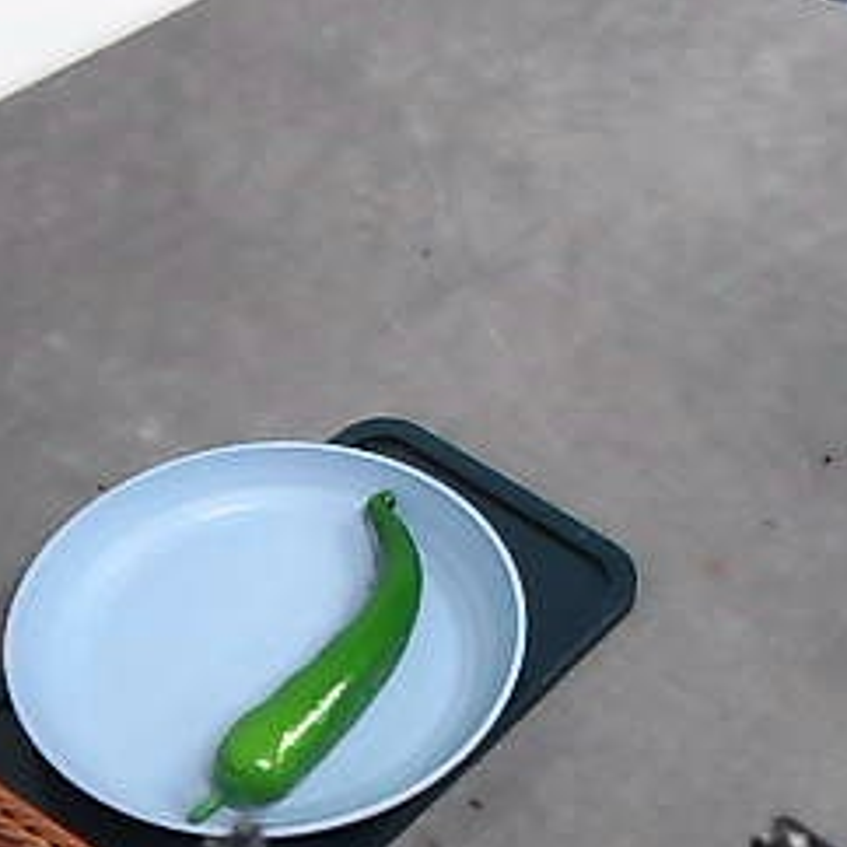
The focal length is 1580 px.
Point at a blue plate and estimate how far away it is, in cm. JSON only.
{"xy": [197, 579], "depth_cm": 67.2}
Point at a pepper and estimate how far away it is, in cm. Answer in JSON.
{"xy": [316, 708], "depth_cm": 60.7}
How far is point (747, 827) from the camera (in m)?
0.591
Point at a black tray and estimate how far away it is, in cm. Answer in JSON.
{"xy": [579, 579], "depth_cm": 67.3}
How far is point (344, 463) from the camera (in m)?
0.700
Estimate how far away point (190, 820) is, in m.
0.582
